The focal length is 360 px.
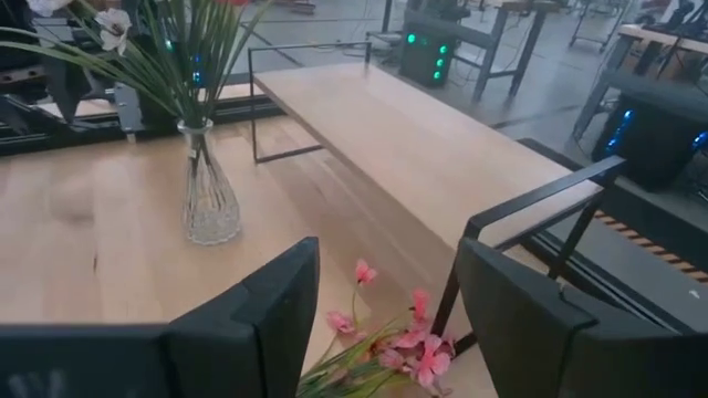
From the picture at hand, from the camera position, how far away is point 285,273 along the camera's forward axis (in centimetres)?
8.0

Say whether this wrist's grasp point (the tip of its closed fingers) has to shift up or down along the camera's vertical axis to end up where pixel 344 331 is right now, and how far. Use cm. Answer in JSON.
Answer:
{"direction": "down", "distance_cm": 11.4}

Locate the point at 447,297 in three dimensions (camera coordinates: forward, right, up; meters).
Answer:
(0.273, 0.072, -0.077)

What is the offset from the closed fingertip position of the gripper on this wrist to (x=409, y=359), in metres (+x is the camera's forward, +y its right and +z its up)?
(0.179, 0.035, -0.113)

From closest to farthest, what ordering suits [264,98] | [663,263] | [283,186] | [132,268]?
[132,268] < [283,186] < [264,98] < [663,263]

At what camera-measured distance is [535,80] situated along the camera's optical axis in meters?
3.779

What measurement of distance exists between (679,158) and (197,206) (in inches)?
122.36

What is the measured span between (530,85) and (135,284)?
13.597ft

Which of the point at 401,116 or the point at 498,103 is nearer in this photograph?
the point at 401,116

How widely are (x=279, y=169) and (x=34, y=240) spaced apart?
12.45 inches

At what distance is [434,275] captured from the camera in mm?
433

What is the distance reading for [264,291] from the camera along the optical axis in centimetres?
7.1

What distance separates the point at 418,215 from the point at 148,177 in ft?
1.423

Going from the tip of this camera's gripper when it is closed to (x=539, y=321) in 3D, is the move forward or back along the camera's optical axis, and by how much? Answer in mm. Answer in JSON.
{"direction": "back", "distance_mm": 42}

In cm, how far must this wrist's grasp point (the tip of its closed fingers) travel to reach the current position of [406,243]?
37.1

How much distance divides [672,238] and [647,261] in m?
0.352

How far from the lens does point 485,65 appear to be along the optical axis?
3396 millimetres

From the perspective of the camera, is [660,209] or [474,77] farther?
[474,77]

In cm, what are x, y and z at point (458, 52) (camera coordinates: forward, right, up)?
(355.4, 104.5, 142.8)

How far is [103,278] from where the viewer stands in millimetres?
380

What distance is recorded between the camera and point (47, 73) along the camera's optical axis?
1.236ft

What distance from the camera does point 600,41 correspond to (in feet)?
11.528

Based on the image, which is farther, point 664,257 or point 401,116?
point 664,257

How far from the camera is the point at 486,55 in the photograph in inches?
132.52

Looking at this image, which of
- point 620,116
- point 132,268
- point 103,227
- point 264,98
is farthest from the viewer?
point 620,116

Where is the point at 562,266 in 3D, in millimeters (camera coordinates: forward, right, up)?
(410, 241, -81)

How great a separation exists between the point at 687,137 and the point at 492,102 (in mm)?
1508
